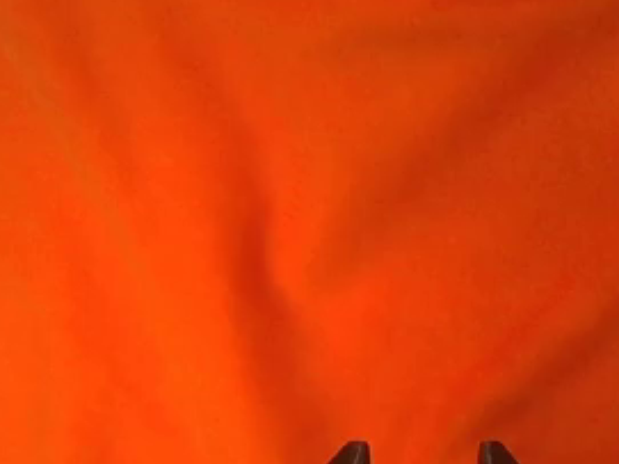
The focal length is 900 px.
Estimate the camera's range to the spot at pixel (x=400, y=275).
Approx. 203 mm.
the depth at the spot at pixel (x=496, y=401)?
Approx. 195 mm.
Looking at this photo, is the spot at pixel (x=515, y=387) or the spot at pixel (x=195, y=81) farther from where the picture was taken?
The spot at pixel (x=195, y=81).
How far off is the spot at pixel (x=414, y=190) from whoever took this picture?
Approx. 200 mm.
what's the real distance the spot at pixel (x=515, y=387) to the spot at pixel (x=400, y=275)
Approx. 36 mm.
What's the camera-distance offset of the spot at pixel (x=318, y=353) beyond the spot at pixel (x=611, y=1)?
Approx. 41 mm.
